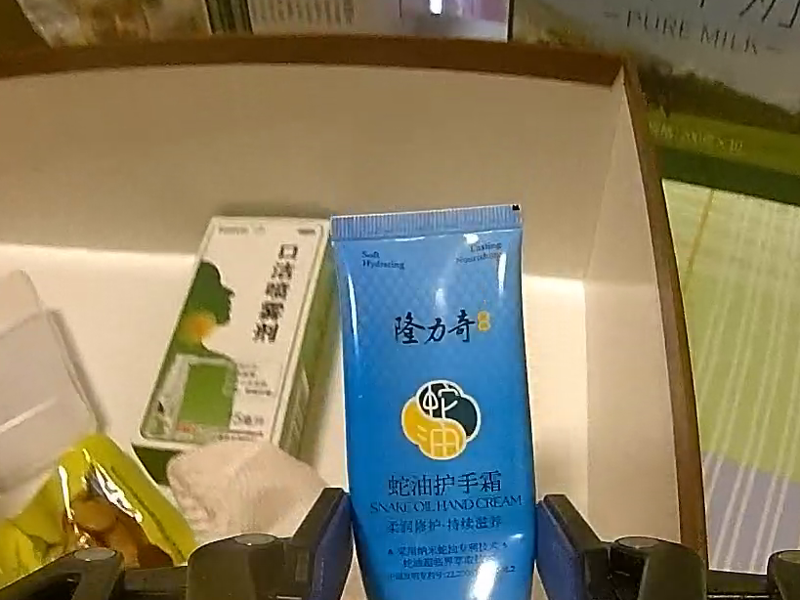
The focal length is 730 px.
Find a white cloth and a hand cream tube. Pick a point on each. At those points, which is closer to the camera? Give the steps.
White cloth: pixel (237, 486), depth ≈ 20.4 cm
Hand cream tube: pixel (438, 424), depth ≈ 13.7 cm
Comparison: 13.7 < 20.4
Closer to the camera: hand cream tube
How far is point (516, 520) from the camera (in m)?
0.13
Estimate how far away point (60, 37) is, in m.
0.85
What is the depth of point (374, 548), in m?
0.13
